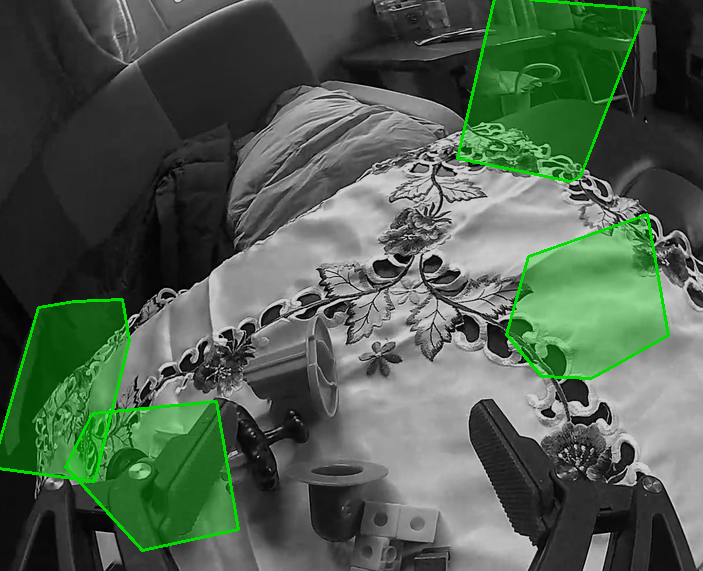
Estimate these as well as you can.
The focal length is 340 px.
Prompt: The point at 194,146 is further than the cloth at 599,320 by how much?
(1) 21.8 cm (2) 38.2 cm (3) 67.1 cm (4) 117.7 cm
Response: 2

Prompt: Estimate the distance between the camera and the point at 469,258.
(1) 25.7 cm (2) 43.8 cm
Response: 1

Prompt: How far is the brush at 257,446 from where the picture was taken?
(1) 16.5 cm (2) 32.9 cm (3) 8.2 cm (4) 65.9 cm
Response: 1

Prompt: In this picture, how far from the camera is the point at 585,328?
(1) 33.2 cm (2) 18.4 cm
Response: 2

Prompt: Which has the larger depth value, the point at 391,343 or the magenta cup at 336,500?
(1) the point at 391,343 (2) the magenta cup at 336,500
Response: 1

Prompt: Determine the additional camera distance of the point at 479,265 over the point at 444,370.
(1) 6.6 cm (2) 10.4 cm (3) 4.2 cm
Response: 3

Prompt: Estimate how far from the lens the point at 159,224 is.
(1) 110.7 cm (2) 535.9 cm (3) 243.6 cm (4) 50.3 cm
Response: 4

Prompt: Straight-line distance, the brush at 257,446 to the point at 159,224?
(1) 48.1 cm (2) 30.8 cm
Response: 1

